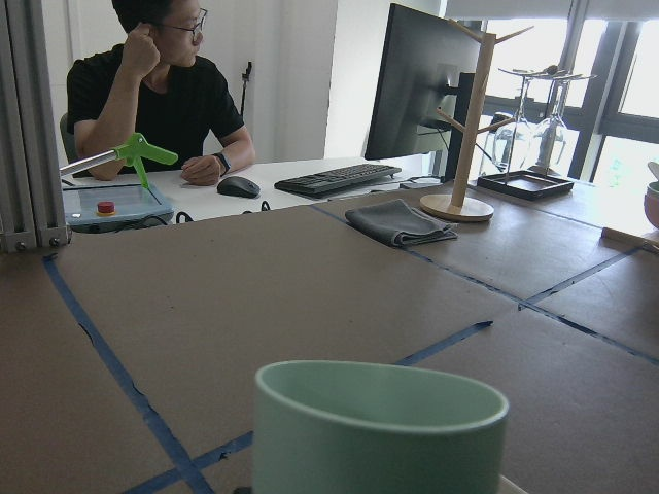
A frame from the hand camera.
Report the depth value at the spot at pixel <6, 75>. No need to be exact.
18 inches
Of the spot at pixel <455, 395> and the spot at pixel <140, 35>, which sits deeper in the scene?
The spot at pixel <140, 35>
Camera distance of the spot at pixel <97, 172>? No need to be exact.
43 inches
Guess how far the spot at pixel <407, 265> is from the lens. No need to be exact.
24 inches
